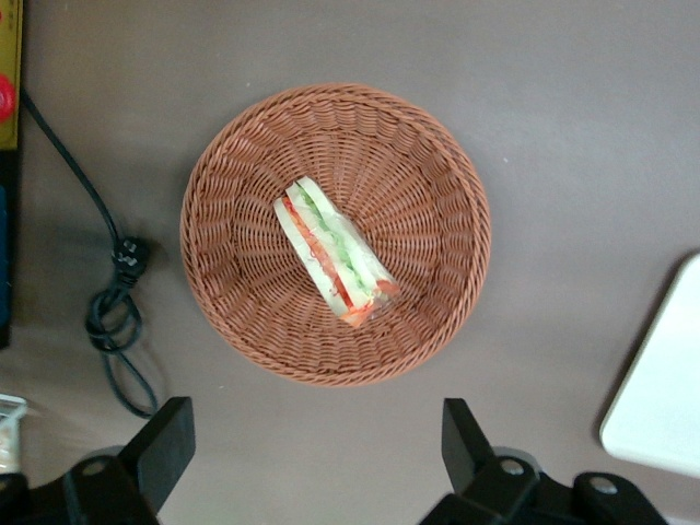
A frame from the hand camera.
Question: Depth ordering question: pixel <601, 416> in front of pixel <196, 184> relative to the camera?
Answer: Nope.

Question: Now find how far pixel <57, 27> is from pixel <196, 184>. Report lengths in centimetres. Use a full sentence.
Answer: The Euclidean distance from pixel <196, 184> to pixel <57, 27> measures 20.8 centimetres.

Question: Which one is farther, camera-wise: pixel <53, 424> or pixel <375, 60>? Use a full sentence.
Answer: Of pixel <53, 424> and pixel <375, 60>, the more distant from the viewpoint is pixel <53, 424>.

Question: From this vantage point, how far off is pixel <9, 183>, in centimetres? Use a full sentence.
Answer: The camera sees pixel <9, 183> at a depth of 43.7 centimetres.

